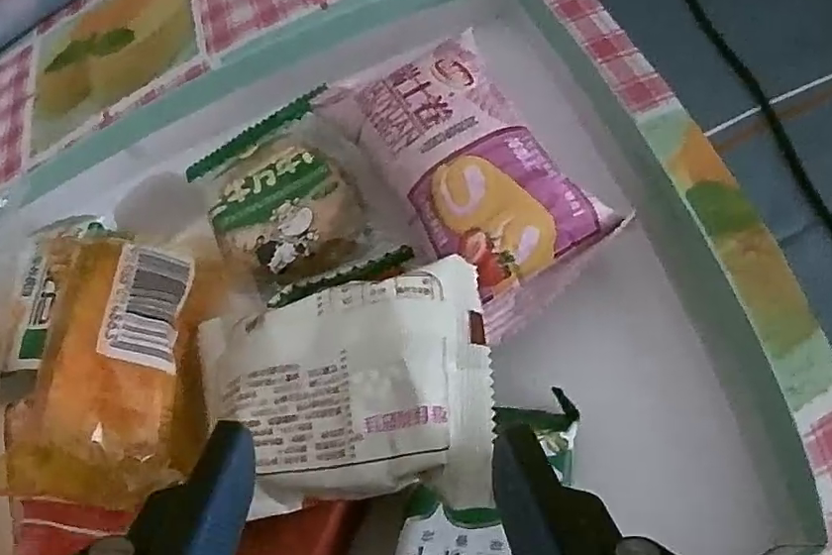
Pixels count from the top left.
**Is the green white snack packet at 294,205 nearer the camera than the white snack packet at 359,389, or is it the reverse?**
the white snack packet

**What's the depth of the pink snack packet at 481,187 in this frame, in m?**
around 0.166 m

